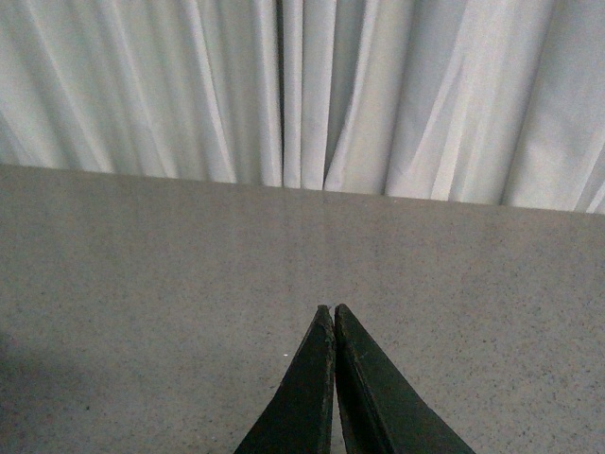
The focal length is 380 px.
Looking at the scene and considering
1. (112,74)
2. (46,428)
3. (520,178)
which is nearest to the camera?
(46,428)

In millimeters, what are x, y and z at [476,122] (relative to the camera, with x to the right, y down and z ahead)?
(245, -154, 526)

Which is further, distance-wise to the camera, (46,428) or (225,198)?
(225,198)

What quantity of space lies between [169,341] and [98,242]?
237 millimetres

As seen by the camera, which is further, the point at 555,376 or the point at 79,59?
the point at 79,59

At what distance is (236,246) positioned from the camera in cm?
51.3

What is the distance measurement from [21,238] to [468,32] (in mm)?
659

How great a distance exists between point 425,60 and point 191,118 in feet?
1.271

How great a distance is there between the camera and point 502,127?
21.27 inches

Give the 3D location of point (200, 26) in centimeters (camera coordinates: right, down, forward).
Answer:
(-14.5, -29.2, 53.0)

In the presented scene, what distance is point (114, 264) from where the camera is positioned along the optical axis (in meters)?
0.485

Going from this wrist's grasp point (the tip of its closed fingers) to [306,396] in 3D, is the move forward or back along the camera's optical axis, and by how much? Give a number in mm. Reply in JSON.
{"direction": "back", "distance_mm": 33}

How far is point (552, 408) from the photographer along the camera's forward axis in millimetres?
305

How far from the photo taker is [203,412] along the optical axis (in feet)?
1.017

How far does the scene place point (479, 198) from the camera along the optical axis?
607mm

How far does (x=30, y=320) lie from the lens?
15.91 inches

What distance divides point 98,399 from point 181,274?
171mm

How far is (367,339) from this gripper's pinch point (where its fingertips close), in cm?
1.8

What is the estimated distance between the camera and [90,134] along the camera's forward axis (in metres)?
0.694

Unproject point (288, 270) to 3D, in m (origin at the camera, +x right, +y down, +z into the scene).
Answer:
(-0.017, 0.048, 0.467)

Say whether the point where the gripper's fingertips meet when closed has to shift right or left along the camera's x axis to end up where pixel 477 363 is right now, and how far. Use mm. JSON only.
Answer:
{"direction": "right", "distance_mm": 153}

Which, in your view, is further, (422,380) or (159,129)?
(159,129)

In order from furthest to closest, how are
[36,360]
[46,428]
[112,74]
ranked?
[112,74]
[36,360]
[46,428]

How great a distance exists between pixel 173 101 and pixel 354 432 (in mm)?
664

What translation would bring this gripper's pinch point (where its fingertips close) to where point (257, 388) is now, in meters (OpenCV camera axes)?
(-0.047, 0.115, 0.228)

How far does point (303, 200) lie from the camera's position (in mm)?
614
